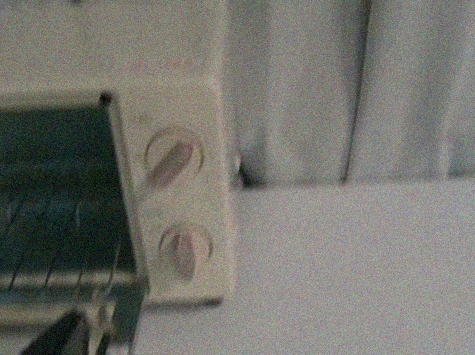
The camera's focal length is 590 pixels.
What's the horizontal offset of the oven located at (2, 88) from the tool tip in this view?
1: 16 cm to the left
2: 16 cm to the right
1
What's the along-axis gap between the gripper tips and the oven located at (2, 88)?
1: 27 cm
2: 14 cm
1
